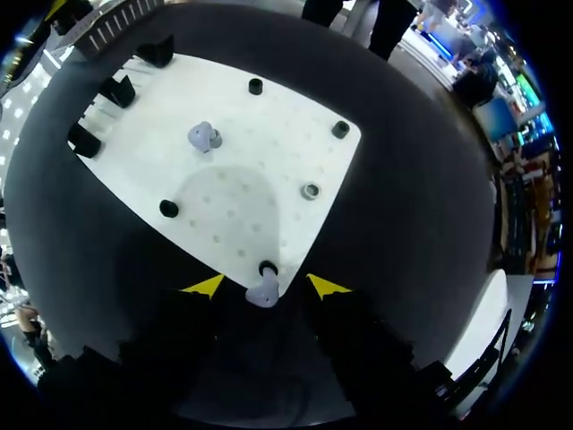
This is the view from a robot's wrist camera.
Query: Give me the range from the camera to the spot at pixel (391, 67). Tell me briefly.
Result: 173 mm from the camera.
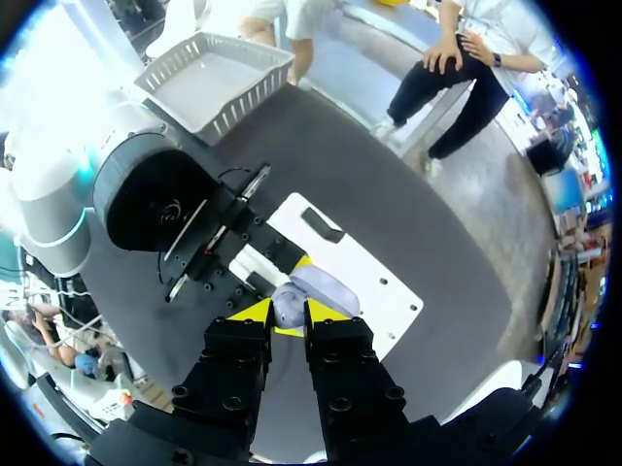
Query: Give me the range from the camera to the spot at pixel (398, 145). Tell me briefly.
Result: 1053 mm from the camera.
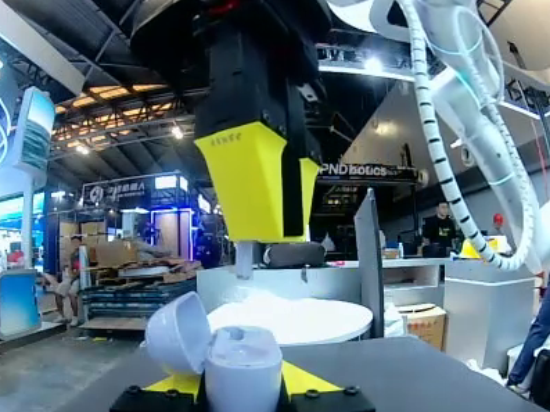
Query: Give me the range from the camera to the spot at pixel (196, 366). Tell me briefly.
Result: 82 mm from the camera.
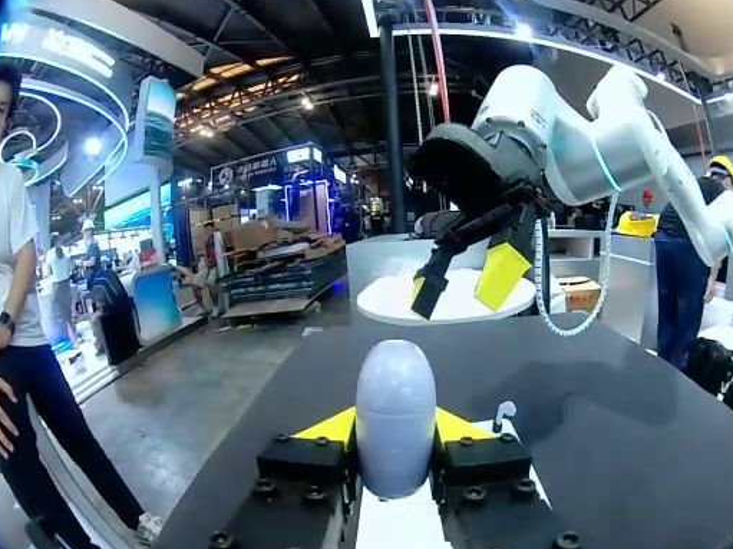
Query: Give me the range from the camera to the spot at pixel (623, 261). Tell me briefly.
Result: 1479 mm from the camera.
